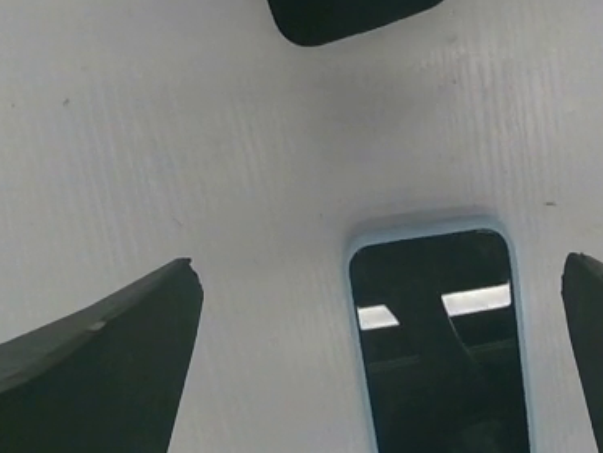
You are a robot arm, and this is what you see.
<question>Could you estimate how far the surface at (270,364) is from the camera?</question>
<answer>Approximately 11.8 inches.</answer>
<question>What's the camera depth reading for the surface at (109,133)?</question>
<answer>Approximately 11.1 inches.</answer>
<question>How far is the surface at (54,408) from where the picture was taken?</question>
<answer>Approximately 3.6 inches.</answer>
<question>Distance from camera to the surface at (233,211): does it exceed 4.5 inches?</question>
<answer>Yes.</answer>
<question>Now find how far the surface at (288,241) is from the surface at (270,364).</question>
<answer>Approximately 2.3 inches.</answer>
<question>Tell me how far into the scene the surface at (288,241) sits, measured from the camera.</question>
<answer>Approximately 11.2 inches.</answer>
